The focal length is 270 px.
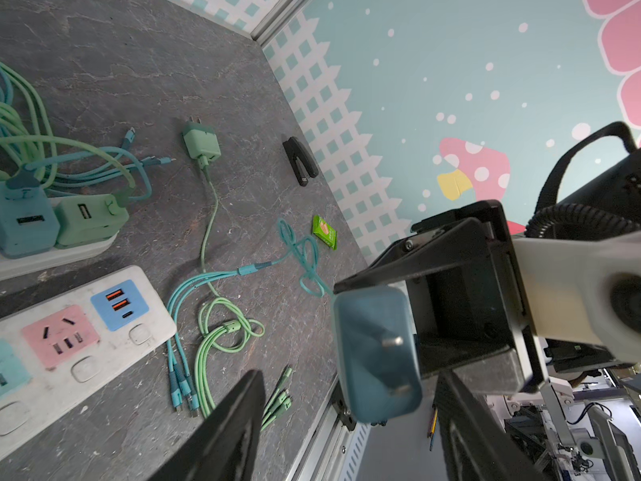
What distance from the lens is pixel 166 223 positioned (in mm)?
355

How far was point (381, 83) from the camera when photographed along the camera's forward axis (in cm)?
65.7

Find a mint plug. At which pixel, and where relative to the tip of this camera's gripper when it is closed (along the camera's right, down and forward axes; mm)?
[88,218], offset (-191, -65, 135)

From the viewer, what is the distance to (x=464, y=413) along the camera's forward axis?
7.1 cm

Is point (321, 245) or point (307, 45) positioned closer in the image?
point (321, 245)

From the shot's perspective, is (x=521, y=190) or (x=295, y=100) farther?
(x=295, y=100)

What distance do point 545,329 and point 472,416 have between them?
0.11m

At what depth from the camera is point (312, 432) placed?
16.32 inches

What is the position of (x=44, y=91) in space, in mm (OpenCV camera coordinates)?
(-285, -146, 306)

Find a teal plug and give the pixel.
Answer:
(21, 221)

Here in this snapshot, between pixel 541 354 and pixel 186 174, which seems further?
pixel 186 174

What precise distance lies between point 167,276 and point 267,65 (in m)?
0.59

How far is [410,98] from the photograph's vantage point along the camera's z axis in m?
0.64

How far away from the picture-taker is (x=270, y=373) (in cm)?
39.6

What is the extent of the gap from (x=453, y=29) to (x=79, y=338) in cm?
78.0

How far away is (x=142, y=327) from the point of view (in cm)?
27.1

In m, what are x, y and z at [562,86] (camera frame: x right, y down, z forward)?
(0.502, -0.298, 0.501)

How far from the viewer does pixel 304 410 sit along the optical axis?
16.52 inches

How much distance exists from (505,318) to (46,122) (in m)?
0.43
